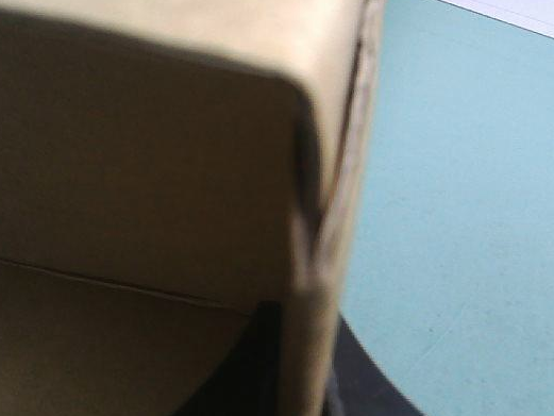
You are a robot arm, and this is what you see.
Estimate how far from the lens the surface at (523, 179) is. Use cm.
33.3 cm
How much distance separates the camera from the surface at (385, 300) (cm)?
26.8 cm
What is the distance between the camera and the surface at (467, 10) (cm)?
45.7 cm
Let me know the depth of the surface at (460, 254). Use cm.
29.0 cm
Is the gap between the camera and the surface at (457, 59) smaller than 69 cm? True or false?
True
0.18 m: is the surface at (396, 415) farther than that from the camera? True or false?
False
